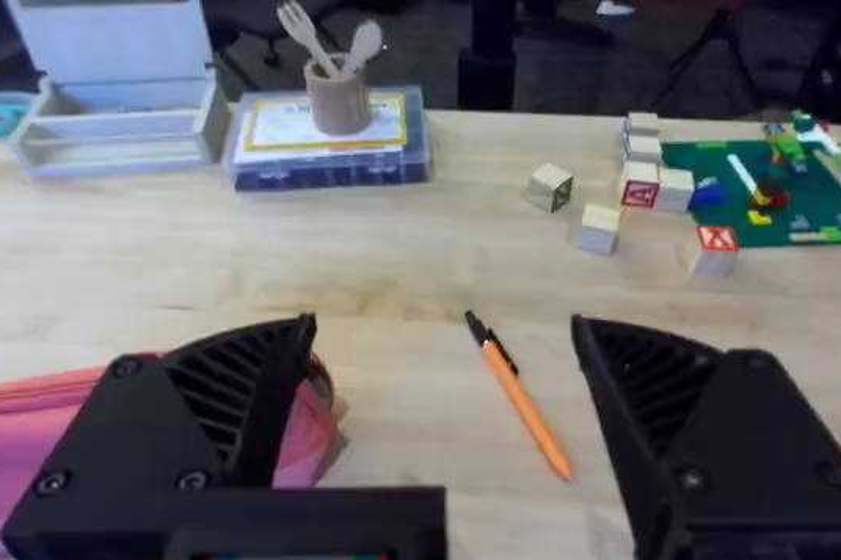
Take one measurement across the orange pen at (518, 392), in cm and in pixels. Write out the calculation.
Real size ≈ 14.4 cm
Opposite edges: (469, 311), (570, 477)
Size in pixels = √((570 − 469)² + (477 − 311)²) = 194 px
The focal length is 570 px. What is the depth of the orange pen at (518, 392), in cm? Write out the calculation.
Distance = focal length × real size / size in pixels = 570 × 14.4 / 194 = 42.3 cm
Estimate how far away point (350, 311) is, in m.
0.462
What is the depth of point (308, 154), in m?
0.549
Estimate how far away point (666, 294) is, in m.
0.474
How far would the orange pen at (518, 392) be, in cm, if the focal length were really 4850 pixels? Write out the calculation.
Distance = focal length × real size / size in pixels = 4850 × 14.4 / 194 = 360.0 cm
